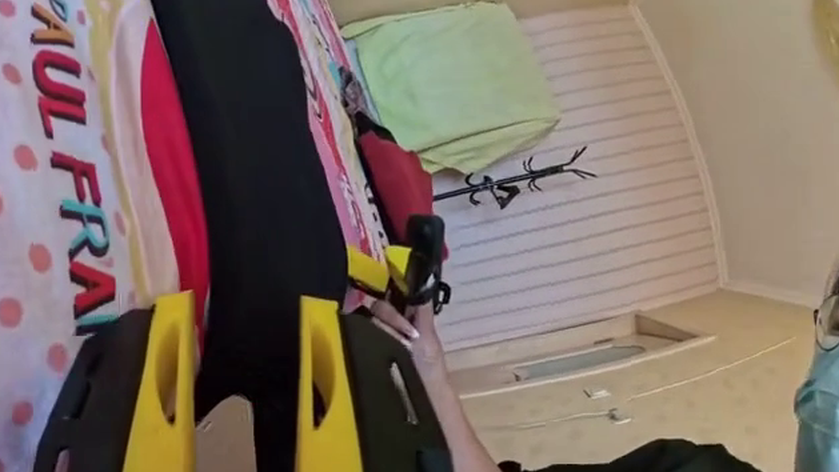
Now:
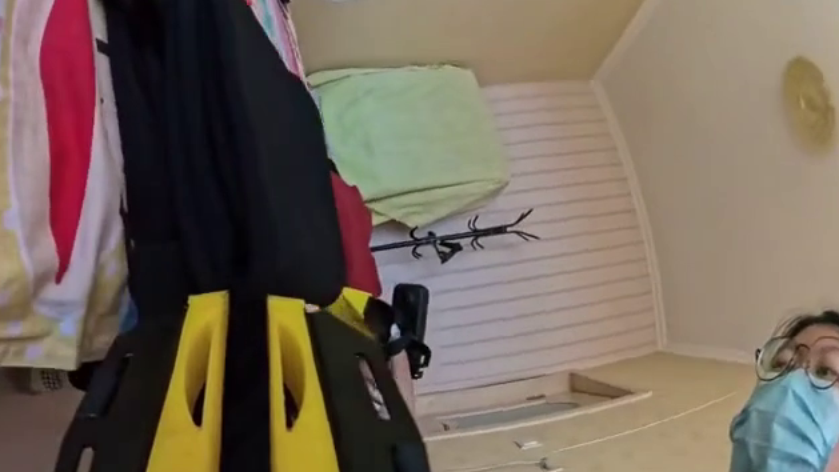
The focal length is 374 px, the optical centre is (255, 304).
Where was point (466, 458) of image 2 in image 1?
[538, 409]
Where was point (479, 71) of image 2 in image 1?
[515, 4]
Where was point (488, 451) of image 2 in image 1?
[559, 401]
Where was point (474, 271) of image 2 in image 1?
[534, 213]
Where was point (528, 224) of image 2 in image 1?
[584, 162]
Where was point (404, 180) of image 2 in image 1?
[454, 126]
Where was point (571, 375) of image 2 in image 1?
[637, 317]
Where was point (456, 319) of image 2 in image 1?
[521, 263]
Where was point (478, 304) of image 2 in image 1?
[539, 247]
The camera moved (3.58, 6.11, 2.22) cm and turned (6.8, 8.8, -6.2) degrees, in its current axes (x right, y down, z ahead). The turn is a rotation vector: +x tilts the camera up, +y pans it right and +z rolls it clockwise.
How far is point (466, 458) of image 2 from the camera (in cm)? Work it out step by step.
Match in image 1: (538, 409)
Lens distortion: too large to triangulate
Estimated depth ≈ 116.6 cm
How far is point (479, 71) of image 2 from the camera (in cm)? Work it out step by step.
Match in image 1: (515, 4)
Lens distortion: too large to triangulate
Estimated depth ≈ 184.0 cm
